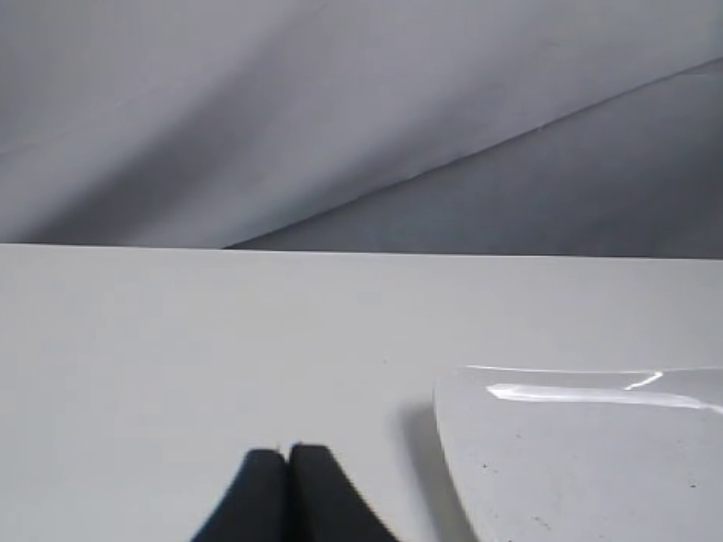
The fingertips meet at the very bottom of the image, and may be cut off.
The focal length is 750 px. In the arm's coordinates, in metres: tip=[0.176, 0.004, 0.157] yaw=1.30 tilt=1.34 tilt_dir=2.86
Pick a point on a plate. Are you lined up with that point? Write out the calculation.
Plate: at (627, 526)
Spot straight below the gripper: below the image
Gap right in the image ≈ 0.185 m
Gap up in the image ≈ 0.183 m
Image right, in the arm's axes = (cos(yaw), sin(yaw)) = (cos(1.30), sin(1.30)) = (0.267, 0.964)
Image up, in the arm's axes = (-sin(yaw), cos(yaw)) = (-0.964, 0.267)
Move = gap right × image right + gap up × image up = 0.185 × (0.267, 0.964) + 0.183 × (-0.964, 0.267) = (-0.127, 0.227) m
Target = tip + move = (0.176, 0.004) + (-0.127, 0.227) = (0.049, 0.231) m
Length of the move = √((-0.127)² + 0.227²) = 0.260 m
Lined up (within 0.02 m)? 0.260 ≥ 0.02, so no
